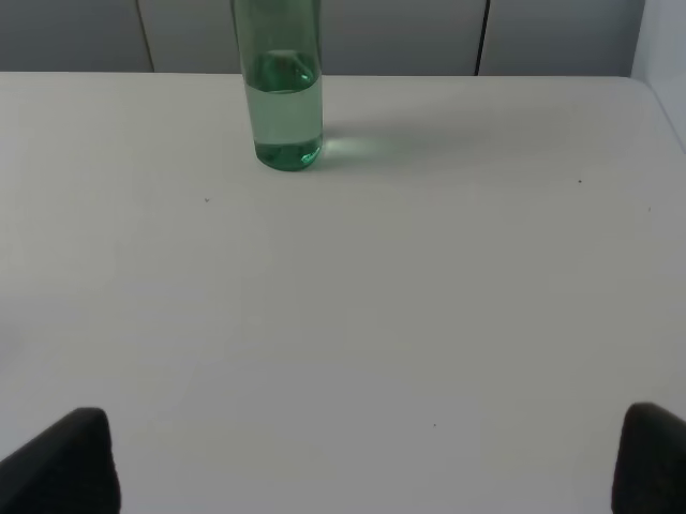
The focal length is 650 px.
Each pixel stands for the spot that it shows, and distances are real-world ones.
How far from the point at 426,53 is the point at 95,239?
16.55 inches

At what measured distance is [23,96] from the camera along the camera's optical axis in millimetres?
607

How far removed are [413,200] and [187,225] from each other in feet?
0.56

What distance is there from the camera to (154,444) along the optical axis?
36.0cm

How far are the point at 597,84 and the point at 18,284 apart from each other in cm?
52.1

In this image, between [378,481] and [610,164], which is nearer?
[378,481]

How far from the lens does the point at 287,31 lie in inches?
17.58

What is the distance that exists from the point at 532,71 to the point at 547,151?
214 mm

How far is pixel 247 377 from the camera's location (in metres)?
0.39

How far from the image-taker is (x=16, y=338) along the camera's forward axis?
412mm

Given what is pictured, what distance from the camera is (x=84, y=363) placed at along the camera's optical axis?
1.310 feet

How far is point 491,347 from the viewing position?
0.41m

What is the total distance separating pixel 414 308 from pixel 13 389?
24.7 centimetres

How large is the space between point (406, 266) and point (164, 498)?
0.707ft

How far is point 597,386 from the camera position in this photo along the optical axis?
387 millimetres

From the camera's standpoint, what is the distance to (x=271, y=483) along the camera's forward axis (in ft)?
1.13

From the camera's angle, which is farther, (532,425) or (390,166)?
(390,166)

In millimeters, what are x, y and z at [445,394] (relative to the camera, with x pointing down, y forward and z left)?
(80, 382, -58)

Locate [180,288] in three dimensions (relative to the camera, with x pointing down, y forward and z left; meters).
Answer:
(0.021, 0.441, 0.111)

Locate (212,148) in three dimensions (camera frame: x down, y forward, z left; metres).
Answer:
(-0.092, 0.548, 0.111)

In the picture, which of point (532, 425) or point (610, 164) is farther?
point (610, 164)
